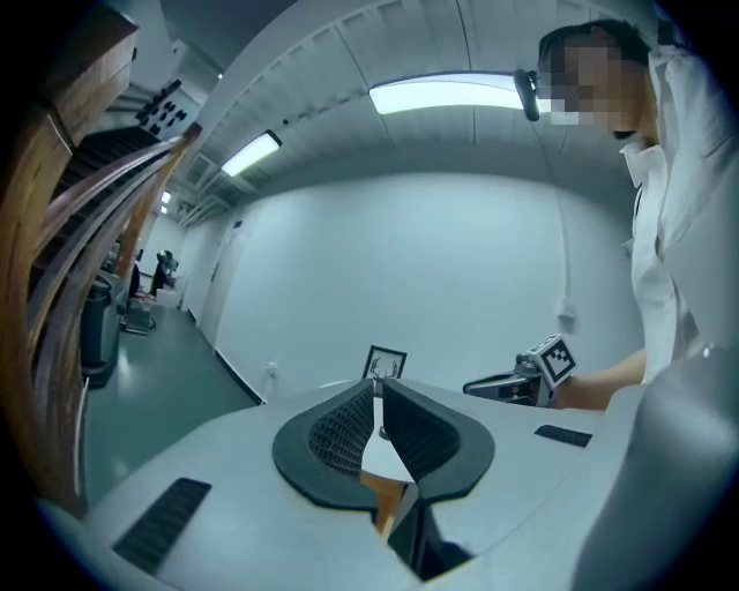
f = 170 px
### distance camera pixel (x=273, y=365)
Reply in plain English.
About 1.22 meters.

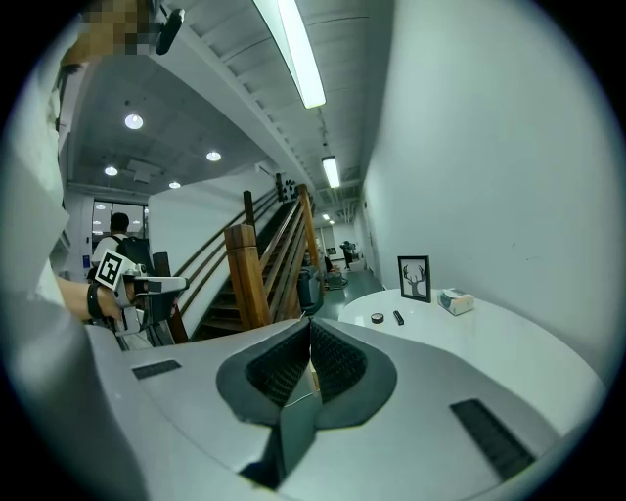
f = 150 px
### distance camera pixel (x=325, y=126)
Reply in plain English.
About 1.64 meters.

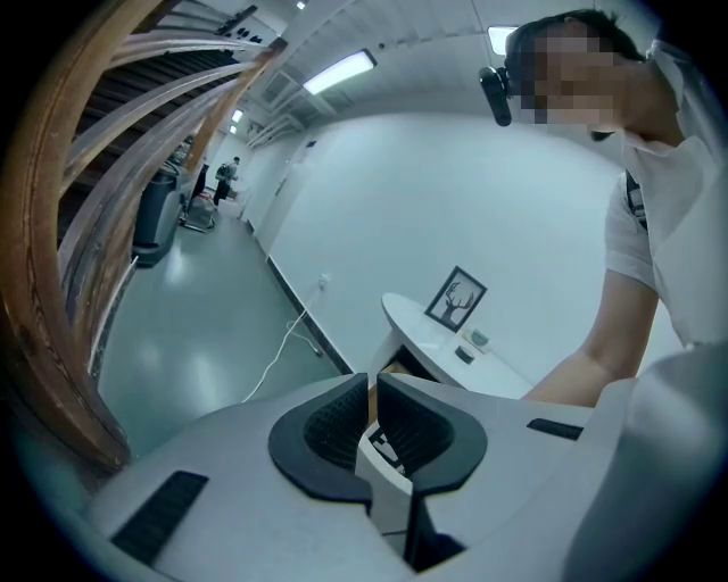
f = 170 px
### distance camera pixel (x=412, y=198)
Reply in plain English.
About 1.04 meters.

